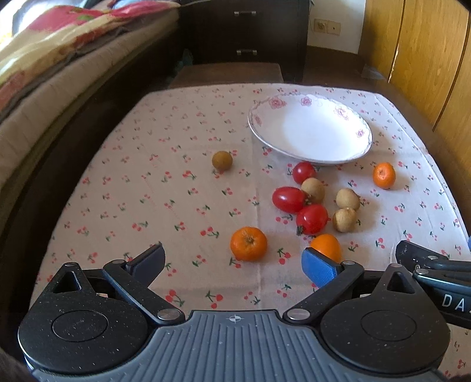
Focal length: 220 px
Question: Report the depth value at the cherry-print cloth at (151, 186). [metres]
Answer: 0.272 m

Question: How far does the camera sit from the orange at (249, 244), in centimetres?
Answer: 19.7 cm

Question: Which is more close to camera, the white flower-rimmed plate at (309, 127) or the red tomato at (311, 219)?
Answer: the red tomato

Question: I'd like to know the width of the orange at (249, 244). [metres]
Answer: 0.034 m

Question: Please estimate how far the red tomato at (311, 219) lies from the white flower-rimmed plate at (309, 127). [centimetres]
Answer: 18.6 cm

